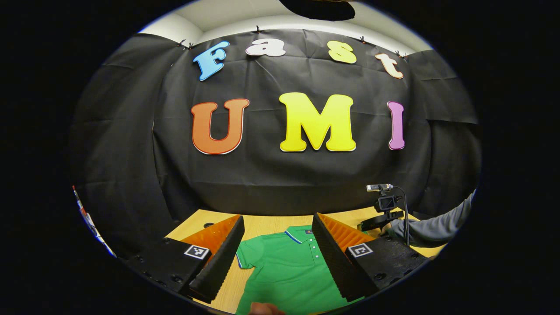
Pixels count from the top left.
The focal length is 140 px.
The camera is separated from the spot at (177,163) by 22.9 inches.
In this image, the depth of the wooden table at (262,225) is roughly 20.8 inches.
The depth of the spot at (376,174) is 22.5 inches.
Looking through the camera, the spot at (337,213) is about 23.5 inches away.
